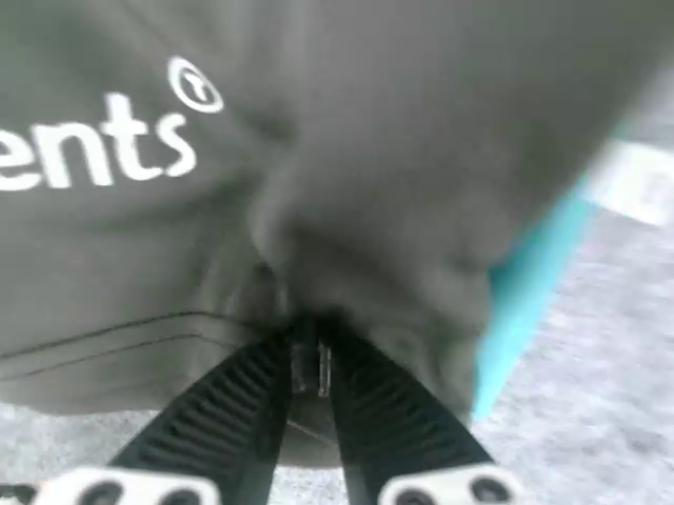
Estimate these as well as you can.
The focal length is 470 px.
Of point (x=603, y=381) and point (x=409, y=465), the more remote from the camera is point (x=603, y=381).
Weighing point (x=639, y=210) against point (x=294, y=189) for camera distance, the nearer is point (x=294, y=189).
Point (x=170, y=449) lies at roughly 8.4 cm from the camera.
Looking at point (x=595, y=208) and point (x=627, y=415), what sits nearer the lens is point (x=595, y=208).
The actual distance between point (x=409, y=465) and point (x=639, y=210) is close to 11.1 cm.
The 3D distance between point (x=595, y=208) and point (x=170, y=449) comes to 13.3 cm.
